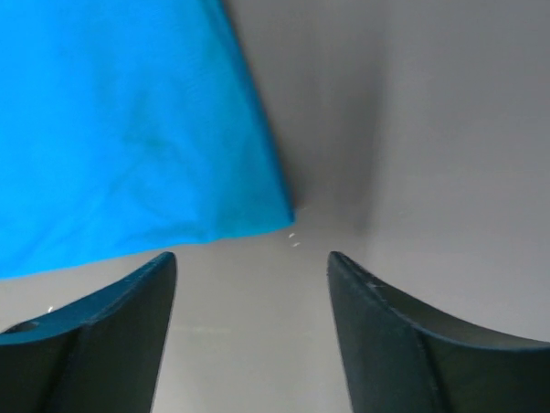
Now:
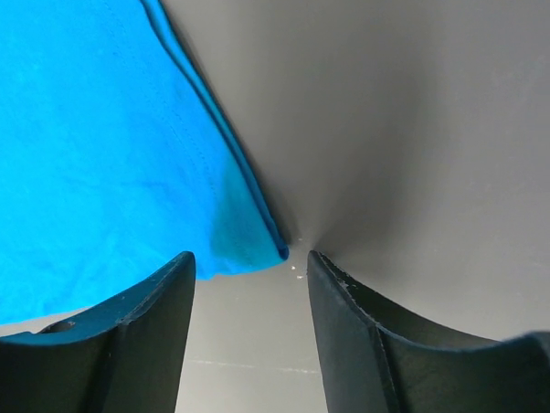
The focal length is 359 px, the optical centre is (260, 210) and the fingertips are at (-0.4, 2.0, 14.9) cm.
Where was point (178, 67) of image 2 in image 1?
[215, 26]
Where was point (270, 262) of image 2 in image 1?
[278, 225]
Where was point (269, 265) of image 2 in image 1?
[277, 228]
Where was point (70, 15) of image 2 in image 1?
out of view
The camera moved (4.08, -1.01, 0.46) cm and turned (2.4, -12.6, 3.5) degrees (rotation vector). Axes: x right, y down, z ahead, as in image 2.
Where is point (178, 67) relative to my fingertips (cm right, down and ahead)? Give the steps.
Same point in image 1: (215, 26)
Lens distortion: small
Without the rotation = (215, 26) rotated by (-2.4, 12.6, -3.5) degrees = (284, 46)
Shift in x = 284 - 178 = 106 px
Pixels from centre = 284 - 260 = 24 px
Depth = (focal length * move right - pixels from centre * move ahead) / shift = (359 * 4.08 - 24 * 0.46) / 106 = (1464.72 - 11.04) / 106 = 1453.68 / 106 = 13.7 cm
Right of the camera = (x - centre x) * depth / focal length = (178 - 260) * 13.7 / 359 = -3.1 cm
Down from the camera = (y - centre y) * depth / focal length = (67 - 210) * 13.7 / 359 = -5.5 cm
From the fingertips = (right, down, depth) - fingertips = (-3.1, -5.5, 13.7) - (-0.4, 2.0, 14.9) = (-2.7, -7.5, -1.2) cm
Between the fingers? no
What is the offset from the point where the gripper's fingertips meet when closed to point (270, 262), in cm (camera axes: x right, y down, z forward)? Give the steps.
Same point in image 1: (278, 225)
Lens distortion: small
Without the rotation = (278, 225) rotated by (-2.4, 12.6, -3.5) degrees = (361, 237)
Shift in x = 361 - 270 = 91 px
Pixels from centre = 361 - 260 = 101 px
Depth = (focal length * move right - pixels from centre * move ahead) / shift = (359 * 4.08 - 101 * 0.46) / 91 = (1464.72 - 46.46) / 91 = 1418.26 / 91 = 15.6 cm
Right of the camera = (x - centre x) * depth / focal length = (270 - 260) * 15.6 / 359 = 0.4 cm
Down from the camera = (y - centre y) * depth / focal length = (262 - 210) * 15.6 / 359 = 2.3 cm
From the fingertips = (right, down, depth) - fingertips = (0.4, 2.3, 15.6) - (-0.4, 2.0, 14.9) = (0.8, 0.3, 0.7) cm
Between the fingers? yes
